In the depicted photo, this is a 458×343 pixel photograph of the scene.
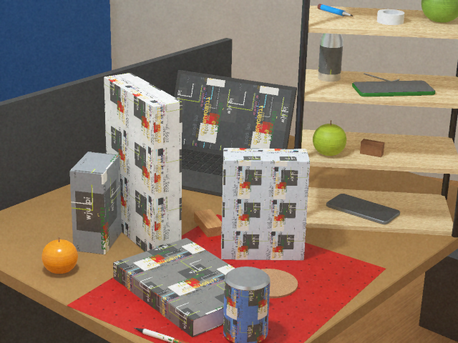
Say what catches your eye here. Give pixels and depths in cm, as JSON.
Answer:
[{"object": "can", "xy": [246, 305], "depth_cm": 149.2}]

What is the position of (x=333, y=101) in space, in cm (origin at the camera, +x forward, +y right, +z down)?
(181.9, 20.4, -13.7)

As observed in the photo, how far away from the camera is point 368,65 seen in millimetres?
4242

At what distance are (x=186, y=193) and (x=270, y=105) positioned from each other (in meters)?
0.311

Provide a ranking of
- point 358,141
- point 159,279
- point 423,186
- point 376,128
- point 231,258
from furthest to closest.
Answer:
point 376,128 > point 423,186 > point 358,141 > point 231,258 > point 159,279

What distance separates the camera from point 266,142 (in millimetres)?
2212

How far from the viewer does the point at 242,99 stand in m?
2.232

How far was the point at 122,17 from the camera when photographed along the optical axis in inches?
179.43

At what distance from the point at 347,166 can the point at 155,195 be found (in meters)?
0.401

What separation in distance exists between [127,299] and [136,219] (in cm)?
21.2

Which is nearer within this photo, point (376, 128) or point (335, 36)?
point (335, 36)

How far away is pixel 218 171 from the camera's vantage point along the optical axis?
2156 millimetres

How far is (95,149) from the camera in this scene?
2192 millimetres

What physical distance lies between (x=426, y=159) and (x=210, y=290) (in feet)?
1.846

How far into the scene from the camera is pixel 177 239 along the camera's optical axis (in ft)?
5.888

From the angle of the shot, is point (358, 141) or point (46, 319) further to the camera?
point (46, 319)

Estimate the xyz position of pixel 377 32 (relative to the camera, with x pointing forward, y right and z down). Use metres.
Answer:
(1.759, 0.279, -0.261)

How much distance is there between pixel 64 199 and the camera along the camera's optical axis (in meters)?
2.025
